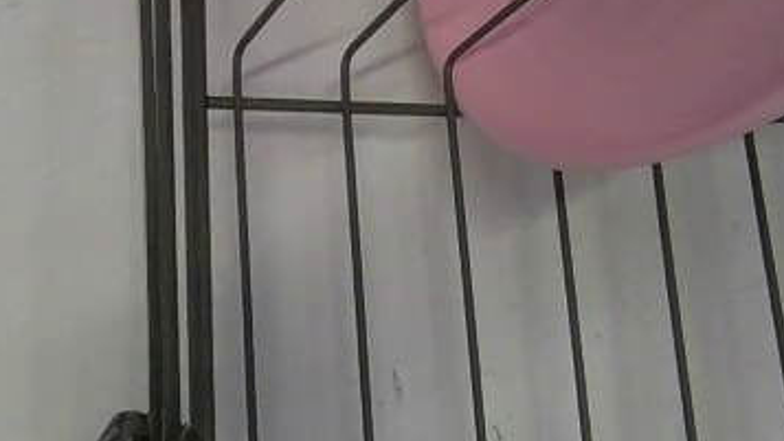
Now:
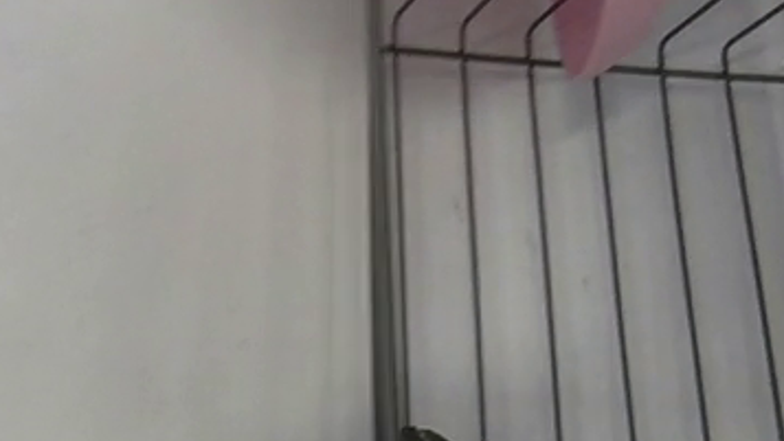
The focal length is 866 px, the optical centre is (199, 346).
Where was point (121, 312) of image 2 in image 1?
out of view
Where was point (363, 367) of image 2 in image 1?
out of view
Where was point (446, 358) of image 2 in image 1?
out of view
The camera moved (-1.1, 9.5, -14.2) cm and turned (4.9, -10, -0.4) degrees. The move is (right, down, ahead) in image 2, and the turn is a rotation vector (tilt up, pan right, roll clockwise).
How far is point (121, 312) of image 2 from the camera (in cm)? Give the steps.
Same point in image 1: out of view, so can't triangulate
Depth by eye ≈ 35.5 cm
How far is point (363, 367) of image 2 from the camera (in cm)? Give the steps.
Same point in image 1: out of view, so can't triangulate
Depth by eye ≈ 35.3 cm
